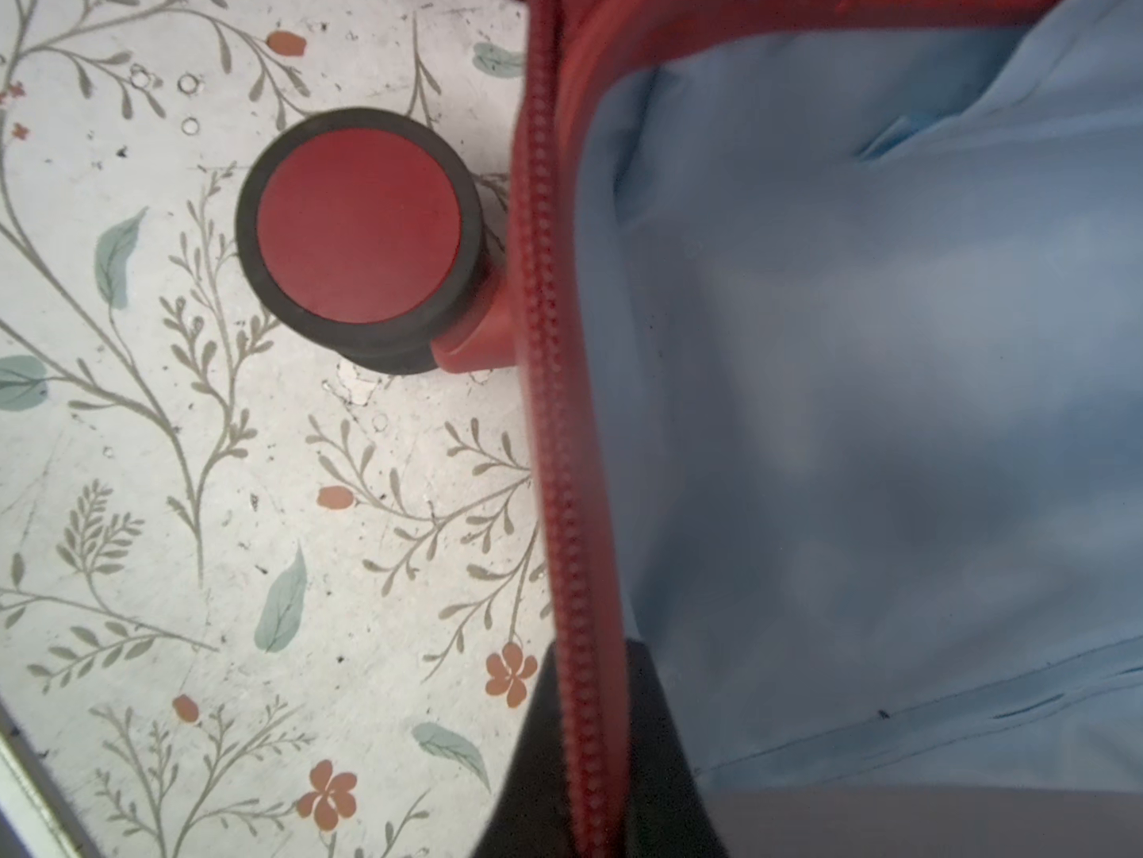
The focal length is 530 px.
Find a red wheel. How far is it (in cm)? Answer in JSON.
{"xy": [360, 228], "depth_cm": 12.0}
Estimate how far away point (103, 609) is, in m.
0.158
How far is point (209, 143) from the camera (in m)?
0.167
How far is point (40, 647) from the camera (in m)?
0.155
